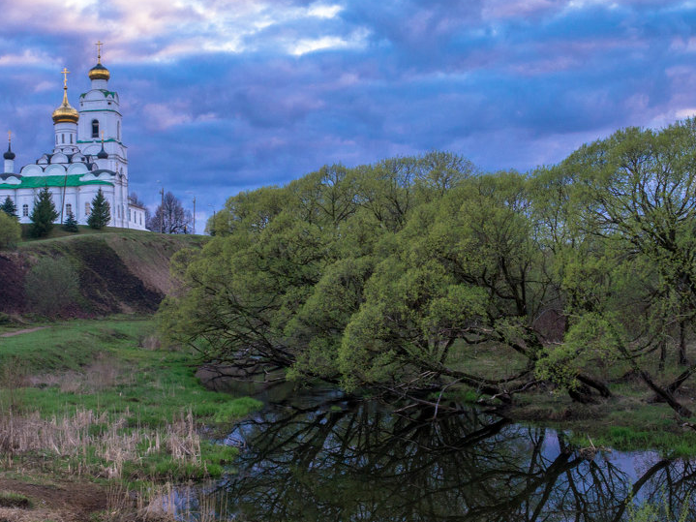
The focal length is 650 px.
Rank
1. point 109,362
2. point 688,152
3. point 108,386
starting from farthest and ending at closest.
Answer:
point 109,362 > point 108,386 > point 688,152

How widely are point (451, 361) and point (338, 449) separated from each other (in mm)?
8838

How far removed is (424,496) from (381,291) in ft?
22.9

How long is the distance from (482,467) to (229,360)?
602 inches

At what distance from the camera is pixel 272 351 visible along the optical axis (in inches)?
1124

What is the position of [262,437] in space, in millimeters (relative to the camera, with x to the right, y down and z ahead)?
(-2596, 5365, 19599)

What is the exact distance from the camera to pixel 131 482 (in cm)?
1273

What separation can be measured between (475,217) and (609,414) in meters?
7.52

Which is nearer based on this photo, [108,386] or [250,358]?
[108,386]

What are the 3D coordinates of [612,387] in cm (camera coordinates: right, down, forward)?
(957, 462, 2376)

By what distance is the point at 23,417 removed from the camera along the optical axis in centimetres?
1660

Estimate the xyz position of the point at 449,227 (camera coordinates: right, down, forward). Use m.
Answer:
(3.08, -1.01, 20.03)

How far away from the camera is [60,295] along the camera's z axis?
49152 mm

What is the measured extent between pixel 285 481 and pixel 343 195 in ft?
50.3

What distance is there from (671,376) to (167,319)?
2037 centimetres

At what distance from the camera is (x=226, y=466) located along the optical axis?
1557cm

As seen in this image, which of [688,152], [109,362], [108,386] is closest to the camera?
[688,152]

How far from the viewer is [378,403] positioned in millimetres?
25874

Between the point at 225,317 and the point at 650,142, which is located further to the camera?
the point at 225,317

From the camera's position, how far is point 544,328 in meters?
26.2

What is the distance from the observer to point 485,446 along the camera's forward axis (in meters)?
18.7

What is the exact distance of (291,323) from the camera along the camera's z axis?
875 inches

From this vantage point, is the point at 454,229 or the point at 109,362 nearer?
the point at 454,229
